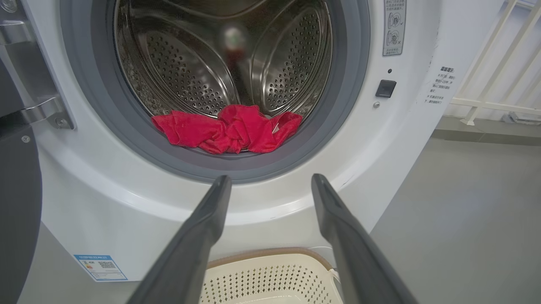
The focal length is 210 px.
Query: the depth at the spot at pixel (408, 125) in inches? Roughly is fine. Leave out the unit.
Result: 12
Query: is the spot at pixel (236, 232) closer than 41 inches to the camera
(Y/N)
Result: Y
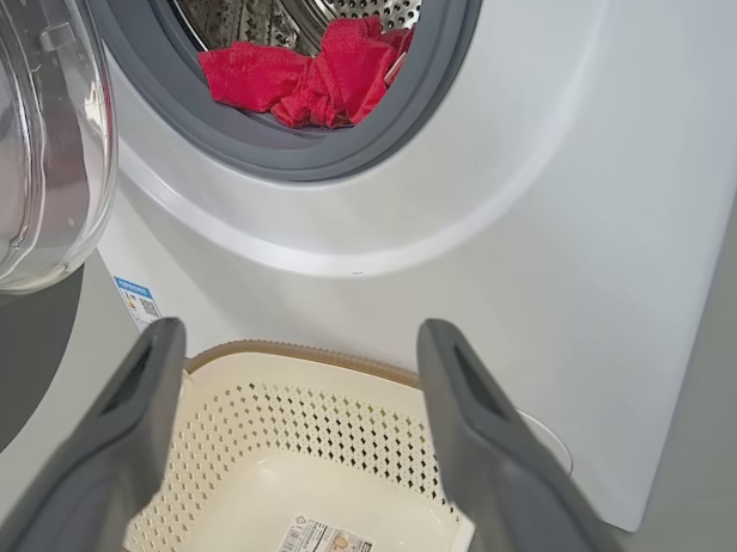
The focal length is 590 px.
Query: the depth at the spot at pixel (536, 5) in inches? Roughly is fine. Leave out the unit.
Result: 13
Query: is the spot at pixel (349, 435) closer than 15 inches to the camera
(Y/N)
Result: N
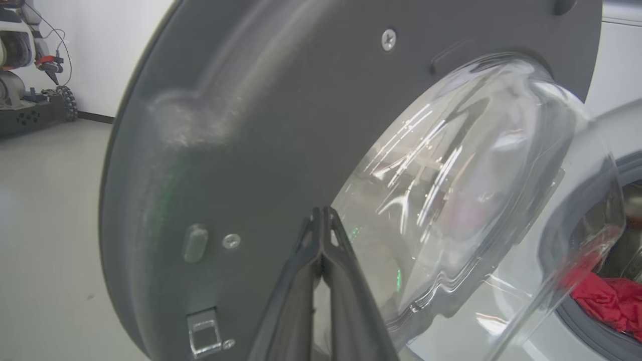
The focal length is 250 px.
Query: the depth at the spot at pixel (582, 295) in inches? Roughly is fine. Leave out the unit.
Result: 16
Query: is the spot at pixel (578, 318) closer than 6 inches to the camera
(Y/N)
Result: N
